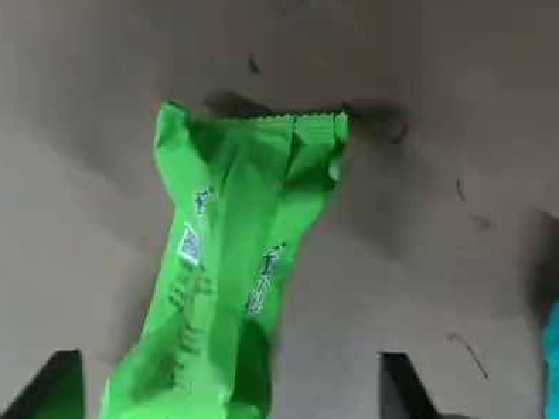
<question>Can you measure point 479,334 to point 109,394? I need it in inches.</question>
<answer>About 5.0in.</answer>
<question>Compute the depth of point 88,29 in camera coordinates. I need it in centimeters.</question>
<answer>It's 18.5cm away.</answer>
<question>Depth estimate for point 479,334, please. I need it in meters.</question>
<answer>The depth is 0.198m.</answer>
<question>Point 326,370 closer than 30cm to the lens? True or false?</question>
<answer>true</answer>
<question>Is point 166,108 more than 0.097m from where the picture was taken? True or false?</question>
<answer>true</answer>
